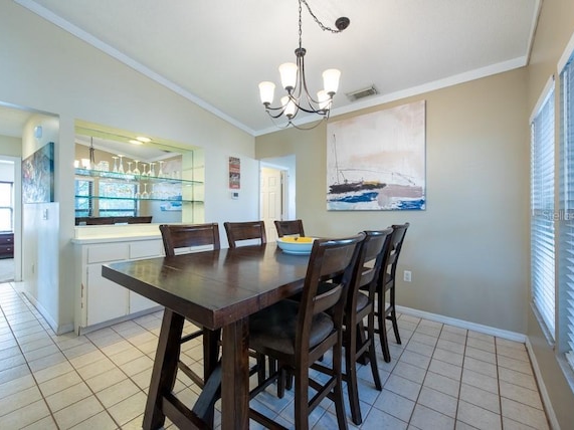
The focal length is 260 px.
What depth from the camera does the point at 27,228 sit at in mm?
3354

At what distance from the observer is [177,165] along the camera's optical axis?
12.1 ft

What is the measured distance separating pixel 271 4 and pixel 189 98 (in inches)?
72.2

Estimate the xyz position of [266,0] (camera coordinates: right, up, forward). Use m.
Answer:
(-0.15, 1.60, 1.93)

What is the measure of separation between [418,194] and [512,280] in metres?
1.08

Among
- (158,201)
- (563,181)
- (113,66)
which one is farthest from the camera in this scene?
(158,201)

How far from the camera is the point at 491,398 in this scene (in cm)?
161

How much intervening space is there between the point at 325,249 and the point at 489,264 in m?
2.27

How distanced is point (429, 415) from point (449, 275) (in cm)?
151

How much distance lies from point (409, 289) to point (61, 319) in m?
3.48

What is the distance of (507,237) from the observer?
236 cm

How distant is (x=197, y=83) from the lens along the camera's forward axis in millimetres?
3114

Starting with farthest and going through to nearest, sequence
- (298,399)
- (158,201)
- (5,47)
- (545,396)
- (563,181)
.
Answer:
1. (158,201)
2. (5,47)
3. (545,396)
4. (563,181)
5. (298,399)

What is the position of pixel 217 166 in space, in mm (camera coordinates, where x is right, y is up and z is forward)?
(-1020, 711, 3755)

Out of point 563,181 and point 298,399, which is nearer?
point 298,399

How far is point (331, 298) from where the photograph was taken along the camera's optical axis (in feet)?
3.72

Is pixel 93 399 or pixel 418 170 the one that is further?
pixel 418 170

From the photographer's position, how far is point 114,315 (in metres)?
2.53

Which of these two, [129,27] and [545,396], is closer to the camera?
[545,396]

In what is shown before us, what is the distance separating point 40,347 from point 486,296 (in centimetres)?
392

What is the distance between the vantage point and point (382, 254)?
1.76m

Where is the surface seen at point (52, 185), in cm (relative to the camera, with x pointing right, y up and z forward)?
(-227, 29, 244)

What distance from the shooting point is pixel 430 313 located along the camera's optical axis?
108 inches
